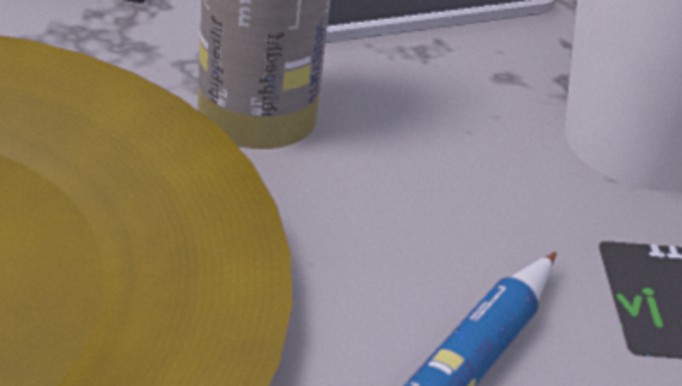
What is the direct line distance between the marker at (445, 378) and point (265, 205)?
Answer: They're about 8.8 cm apart.
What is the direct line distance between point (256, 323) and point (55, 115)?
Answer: They're about 12.6 cm apart.
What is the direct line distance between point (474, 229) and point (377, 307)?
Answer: They're about 5.6 cm apart.
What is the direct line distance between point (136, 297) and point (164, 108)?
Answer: They're about 9.1 cm apart.
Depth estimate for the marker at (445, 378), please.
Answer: Looks like 31.2 cm.
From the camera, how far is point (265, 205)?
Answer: 36.4 cm or so.
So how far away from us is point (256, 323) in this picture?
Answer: 32.3 cm.
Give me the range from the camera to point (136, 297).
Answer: I'd say 33.6 cm.
